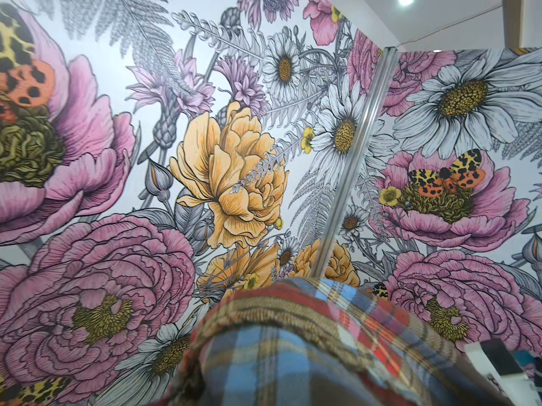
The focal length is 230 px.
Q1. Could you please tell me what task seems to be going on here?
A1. It looks like a piece of fabric is being handled, though the exact task isn't clear.

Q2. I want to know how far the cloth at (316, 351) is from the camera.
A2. Somewhere near 3.1 in.

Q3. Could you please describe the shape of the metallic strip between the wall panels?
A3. It is long, narrow and straight.

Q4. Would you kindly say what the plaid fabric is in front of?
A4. The plaid fabric is in front of panels printed with large flowers.

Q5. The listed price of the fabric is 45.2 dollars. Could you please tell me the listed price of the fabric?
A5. The listed price of the fabric is 45.2 dollars.

